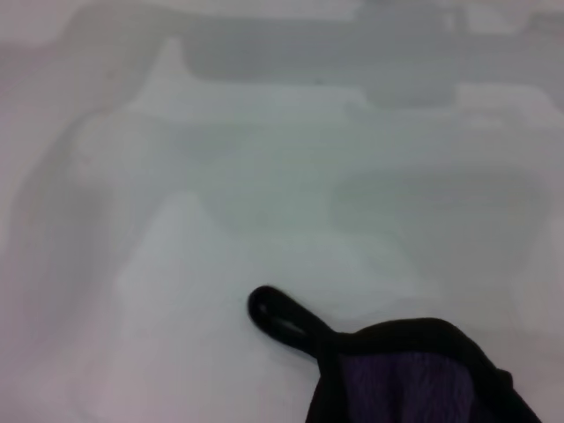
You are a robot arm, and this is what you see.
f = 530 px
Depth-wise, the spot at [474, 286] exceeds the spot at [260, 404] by 34 mm.
